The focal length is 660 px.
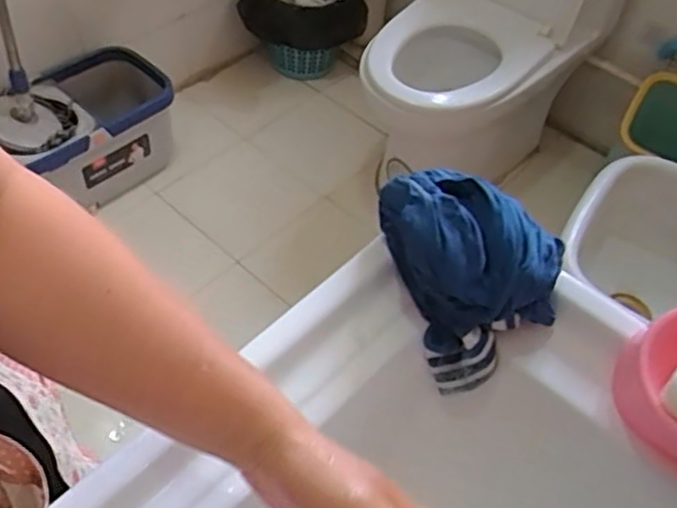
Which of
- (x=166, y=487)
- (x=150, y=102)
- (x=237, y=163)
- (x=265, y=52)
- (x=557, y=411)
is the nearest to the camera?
(x=166, y=487)

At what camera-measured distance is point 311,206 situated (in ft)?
5.548

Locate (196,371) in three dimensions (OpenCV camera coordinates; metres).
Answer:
(-0.075, 0.062, 0.347)

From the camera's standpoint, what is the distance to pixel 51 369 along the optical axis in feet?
1.148

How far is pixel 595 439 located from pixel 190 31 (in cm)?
174.7

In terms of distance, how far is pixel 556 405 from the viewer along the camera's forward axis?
1.756 feet

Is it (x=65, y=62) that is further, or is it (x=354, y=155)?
(x=354, y=155)

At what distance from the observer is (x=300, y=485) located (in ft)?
1.111

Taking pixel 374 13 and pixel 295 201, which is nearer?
pixel 295 201

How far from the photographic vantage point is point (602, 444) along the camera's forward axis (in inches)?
20.35

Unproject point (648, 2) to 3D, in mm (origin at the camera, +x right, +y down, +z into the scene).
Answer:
(737, -596, 1574)

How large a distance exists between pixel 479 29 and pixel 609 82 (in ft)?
1.444

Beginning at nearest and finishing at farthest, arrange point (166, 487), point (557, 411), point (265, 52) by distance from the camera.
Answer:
point (166, 487) < point (557, 411) < point (265, 52)

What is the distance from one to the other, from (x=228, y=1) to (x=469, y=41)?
2.444ft

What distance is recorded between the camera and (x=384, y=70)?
139.6 centimetres

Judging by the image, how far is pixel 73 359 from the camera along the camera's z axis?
1.130 ft

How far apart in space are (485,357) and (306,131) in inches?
59.88

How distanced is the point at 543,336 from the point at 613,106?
1.431 meters

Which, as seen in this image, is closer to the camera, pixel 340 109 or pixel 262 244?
pixel 262 244

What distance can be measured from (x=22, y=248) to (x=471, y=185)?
0.336 meters

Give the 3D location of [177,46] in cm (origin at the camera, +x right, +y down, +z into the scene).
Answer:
(-48.1, -62.0, 196.3)

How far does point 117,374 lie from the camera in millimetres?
347

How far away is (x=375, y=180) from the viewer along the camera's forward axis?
1779 millimetres
